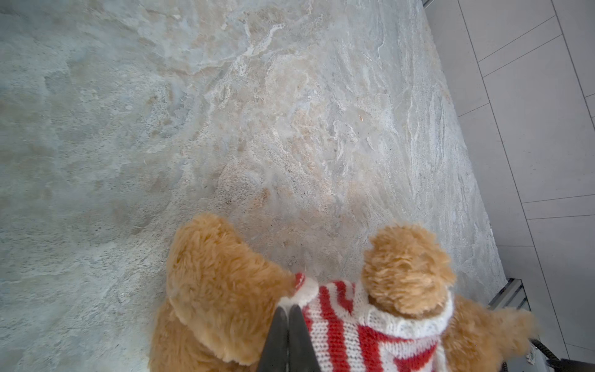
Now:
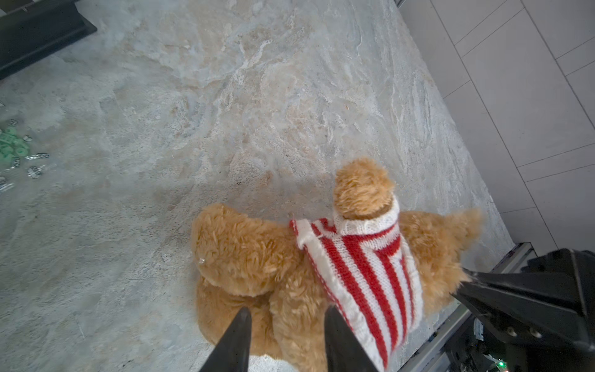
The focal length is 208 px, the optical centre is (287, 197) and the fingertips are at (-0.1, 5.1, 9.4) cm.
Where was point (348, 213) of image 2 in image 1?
[382, 299]
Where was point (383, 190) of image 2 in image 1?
[441, 284]
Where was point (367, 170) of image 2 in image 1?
[424, 248]
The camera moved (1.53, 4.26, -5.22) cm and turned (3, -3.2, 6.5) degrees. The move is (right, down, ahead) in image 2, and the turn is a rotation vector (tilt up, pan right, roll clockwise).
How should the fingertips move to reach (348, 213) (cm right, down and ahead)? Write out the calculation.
Same point in image 1: (382, 299)
Lens distortion: small
With the camera's turn undone = (382, 299) rotated by (-3, 3.2, -6.5) degrees = (412, 303)
Parallax in y = 303 − 213 = 90 px
Pixels from centre = 303 − 197 = 106 px
Depth = (focal length × move down − pixels from centre × move ahead) ÷ parallax = (208 × 4.26 − 106 × (-5.22)) ÷ 90 = (886.08 − (-553.32)) ÷ 90 = 1439.4 ÷ 90 = 16.0 cm
Right of the camera = (x − centre x) × depth ÷ focal length = (348 − 287) × 16.0 ÷ 208 = 4.7 cm
Down from the camera = (y − centre y) × depth ÷ focal length = (213 − 197) × 16.0 ÷ 208 = 1.2 cm
From the fingertips = (right, down, depth) − fingertips = (4.7, 1.2, 16.0) − (-0.1, 5.1, 9.4) = (4.8, -3.9, 6.6) cm
Between the fingers? no
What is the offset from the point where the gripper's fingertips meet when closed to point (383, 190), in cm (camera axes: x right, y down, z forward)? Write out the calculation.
Same point in image 1: (441, 284)
Lens distortion: small
With the camera's turn undone = (441, 284) rotated by (-3, 3.2, -6.5) degrees = (474, 281)
Parallax in x = 474 − 383 = 91 px
Pixels from centre = 474 − 287 = 187 px
Depth = (focal length × move right − pixels from centre × move ahead) ÷ parallax = (208 × 1.53 − 187 × (-5.22)) ÷ 91 = (318.24 − (-976.14)) ÷ 91 = 1294.38 ÷ 91 = 14.2 cm
Right of the camera = (x − centre x) × depth ÷ focal length = (383 − 287) × 14.2 ÷ 208 = 6.6 cm
Down from the camera = (y − centre y) × depth ÷ focal length = (190 − 197) × 14.2 ÷ 208 = -0.5 cm
From the fingertips = (right, down, depth) − fingertips = (6.6, -0.5, 14.2) − (-0.1, 5.1, 9.4) = (6.7, -5.6, 4.8) cm
Between the fingers? no
